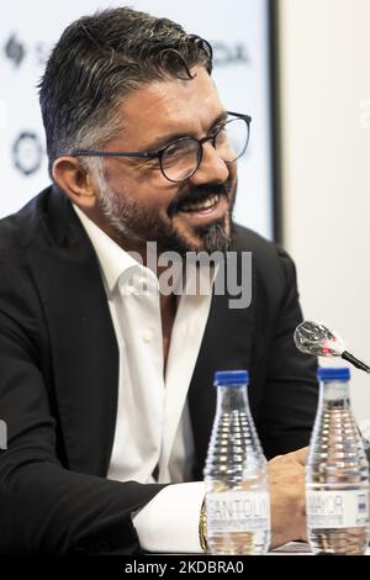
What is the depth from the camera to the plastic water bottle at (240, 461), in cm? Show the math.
Opposite edges: (231, 371), (239, 555)
True span parallel to the image plane ≈ 20.0 cm
Span in the image = √((239 − 231)² + (555 − 371)²) = 184 px
Focal length ≈ 2720 px
Depth = focal length × true span ÷ span in the image = 2720 × 20.0 ÷ 184 = 295.7 cm
